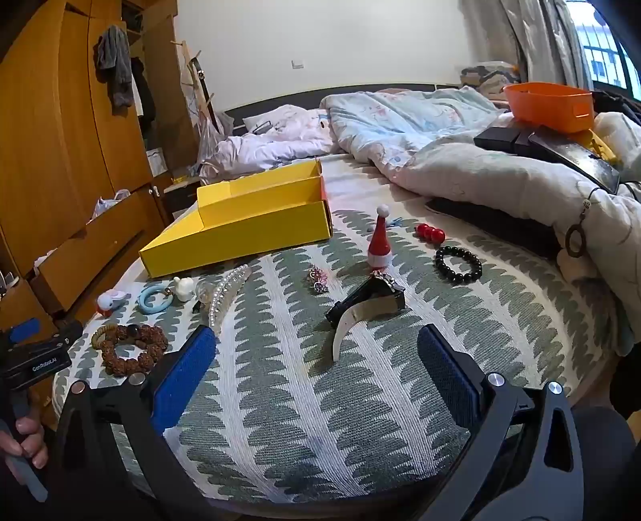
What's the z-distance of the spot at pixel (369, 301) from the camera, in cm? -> 22.3 centimetres.
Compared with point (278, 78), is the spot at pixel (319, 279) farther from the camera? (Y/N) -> N.
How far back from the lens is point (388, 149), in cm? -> 61.4 centimetres.
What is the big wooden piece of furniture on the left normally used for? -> It is normally used for storing clothes and other belongings.
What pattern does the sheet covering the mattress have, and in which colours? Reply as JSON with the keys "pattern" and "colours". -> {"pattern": "jagged leaf-like stripes", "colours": ["green", "white"]}
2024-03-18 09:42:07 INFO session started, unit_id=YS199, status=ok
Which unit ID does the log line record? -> YS199
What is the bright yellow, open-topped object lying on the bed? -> It is a yellow box.
